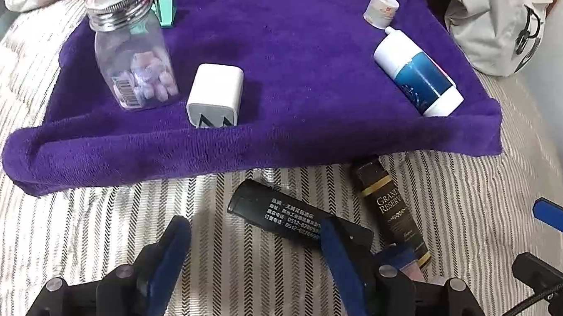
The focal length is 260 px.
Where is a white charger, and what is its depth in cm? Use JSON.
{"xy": [213, 104], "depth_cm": 12.7}
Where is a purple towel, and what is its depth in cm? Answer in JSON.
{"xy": [285, 19], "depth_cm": 20.1}
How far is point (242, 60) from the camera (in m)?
0.174
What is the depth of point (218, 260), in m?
0.123
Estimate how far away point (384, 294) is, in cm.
6.3
